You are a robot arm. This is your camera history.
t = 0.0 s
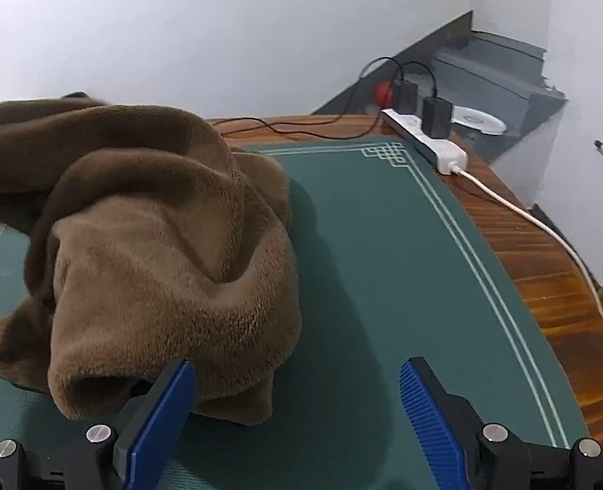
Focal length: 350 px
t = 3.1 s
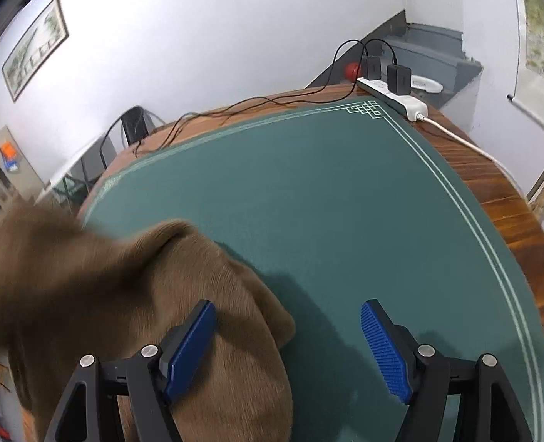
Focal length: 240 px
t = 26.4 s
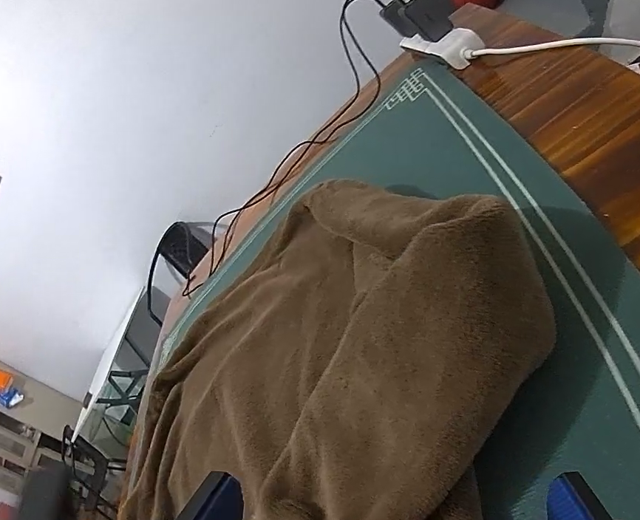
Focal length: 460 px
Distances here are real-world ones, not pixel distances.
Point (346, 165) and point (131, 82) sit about 184.8 cm from each other.
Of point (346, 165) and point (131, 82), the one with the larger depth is point (131, 82).
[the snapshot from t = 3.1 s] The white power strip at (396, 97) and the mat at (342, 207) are 33.1 cm apart.
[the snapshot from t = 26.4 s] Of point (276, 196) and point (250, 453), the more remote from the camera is point (276, 196).
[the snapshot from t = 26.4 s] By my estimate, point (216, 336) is 58.6 cm from the camera.
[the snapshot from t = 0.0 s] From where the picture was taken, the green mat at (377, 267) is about 34.4 cm away.
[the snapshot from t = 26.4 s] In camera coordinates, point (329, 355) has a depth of 34.4 cm.
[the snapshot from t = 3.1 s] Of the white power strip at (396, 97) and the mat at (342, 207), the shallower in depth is the mat.
